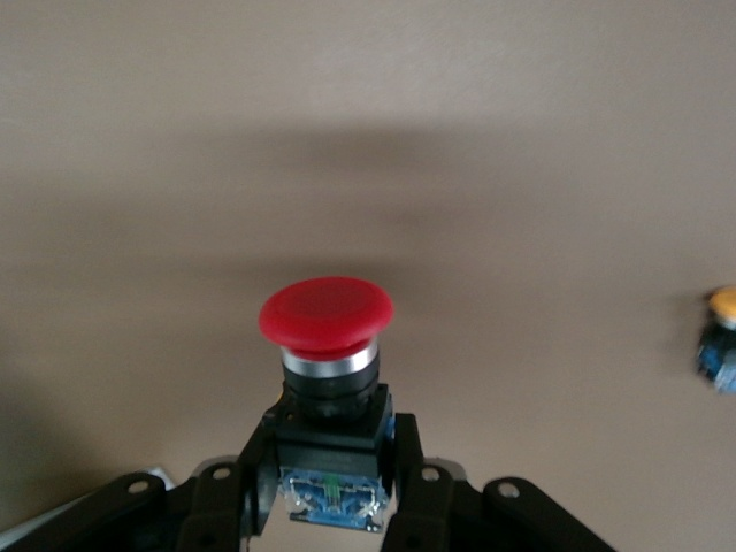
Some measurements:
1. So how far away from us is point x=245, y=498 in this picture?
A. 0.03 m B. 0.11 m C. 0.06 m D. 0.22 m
B
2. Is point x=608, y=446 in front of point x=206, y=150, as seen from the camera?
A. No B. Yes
A
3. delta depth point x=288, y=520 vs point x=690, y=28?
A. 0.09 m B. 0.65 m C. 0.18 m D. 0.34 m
C
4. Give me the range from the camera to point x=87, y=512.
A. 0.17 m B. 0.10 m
B
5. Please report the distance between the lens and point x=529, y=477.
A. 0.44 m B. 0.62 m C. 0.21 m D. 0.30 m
A
